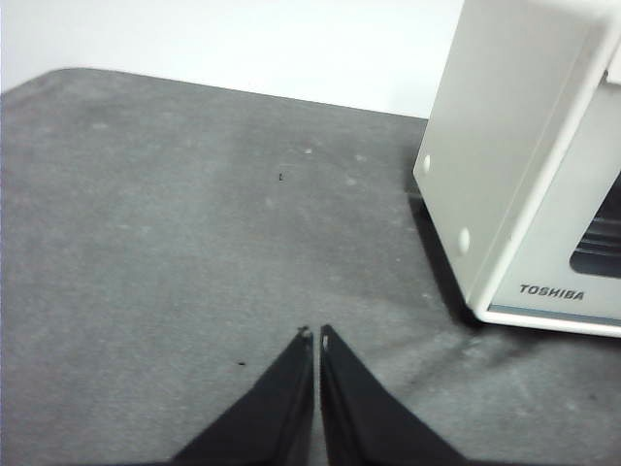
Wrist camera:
The horizontal and vertical correction to target the cream-white boxy toaster oven is 11 centimetres to the right and 2 centimetres up.
In the gripper's forward direction, the gap from the tips to the cream-white boxy toaster oven measures 13 centimetres.
